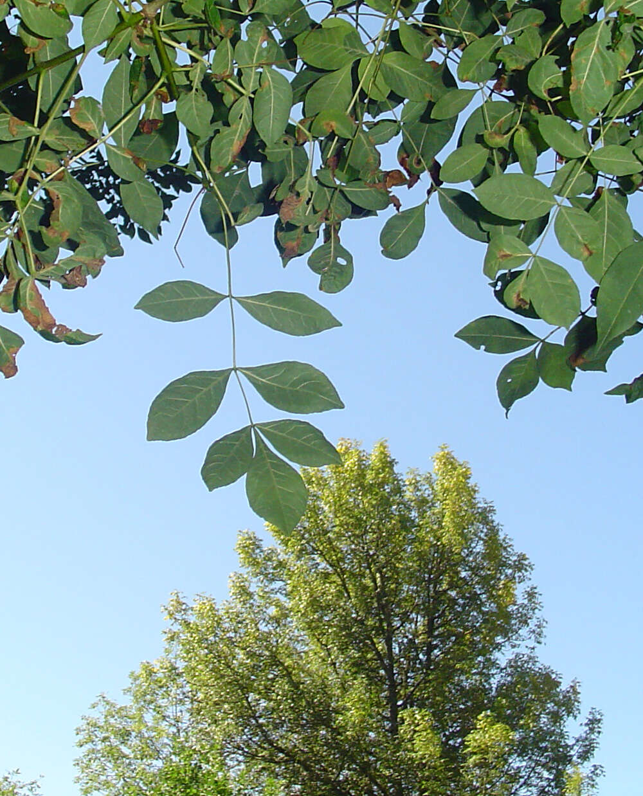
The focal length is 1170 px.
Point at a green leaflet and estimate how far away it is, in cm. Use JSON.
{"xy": [289, 312], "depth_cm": 91.9}
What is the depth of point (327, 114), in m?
1.004
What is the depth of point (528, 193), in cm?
86.7
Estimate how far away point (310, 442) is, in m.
0.873
